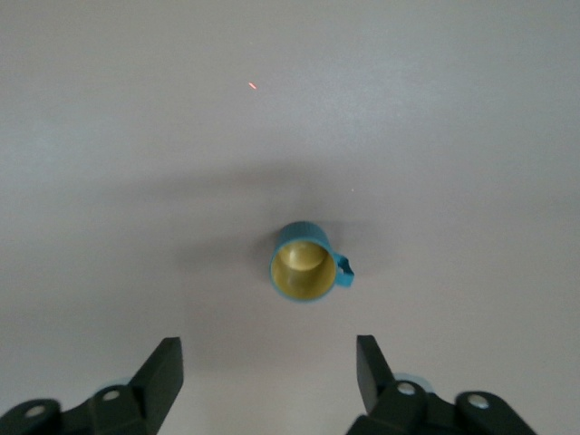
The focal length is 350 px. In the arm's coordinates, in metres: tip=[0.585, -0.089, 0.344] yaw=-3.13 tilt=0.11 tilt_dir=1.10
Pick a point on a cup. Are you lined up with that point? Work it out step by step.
Cup: pixel (304, 264)
Spot straight below the gripper: (294, 210)
Offset right in the picture ≈ 0.015 m
Offset up in the picture ≈ -0.080 m
Picture right, in the arm's axes = (cos(yaw), sin(yaw)) = (cos(-3.13), sin(-3.13)) = (-1.000, -0.012)
Picture up, in the arm's axes = (-sin(yaw), cos(yaw)) = (0.012, -1.000)
Move = offset right · picture right + offset up · picture up = 0.015 · (-1.000, -0.012) + (-0.080) · (0.012, -1.000) = (-0.016, 0.080) m
Goal = tip + move = (0.585, -0.089) + (-0.016, 0.080) = (0.569, -0.009) m
Length of the move = √((-0.016)² + 0.080²) = 0.082 m
Lined up (within 0.02 m)? 0.082 ≥ 0.02, so no
